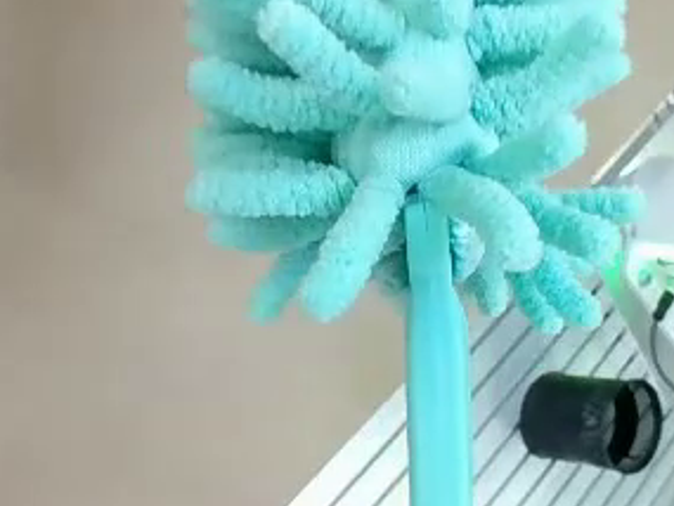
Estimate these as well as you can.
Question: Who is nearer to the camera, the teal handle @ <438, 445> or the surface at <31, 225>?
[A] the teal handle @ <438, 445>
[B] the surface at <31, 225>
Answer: [A]

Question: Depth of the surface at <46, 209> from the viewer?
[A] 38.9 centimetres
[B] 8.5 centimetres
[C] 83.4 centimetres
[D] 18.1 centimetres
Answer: [A]

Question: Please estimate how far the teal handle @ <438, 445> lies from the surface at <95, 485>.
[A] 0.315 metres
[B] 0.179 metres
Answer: [A]

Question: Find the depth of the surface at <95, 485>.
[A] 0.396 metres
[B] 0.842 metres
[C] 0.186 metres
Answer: [A]

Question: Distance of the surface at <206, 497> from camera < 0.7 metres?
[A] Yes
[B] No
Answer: [A]

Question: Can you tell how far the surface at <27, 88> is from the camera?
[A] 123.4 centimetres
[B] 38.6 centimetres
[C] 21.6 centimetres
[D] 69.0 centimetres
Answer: [B]

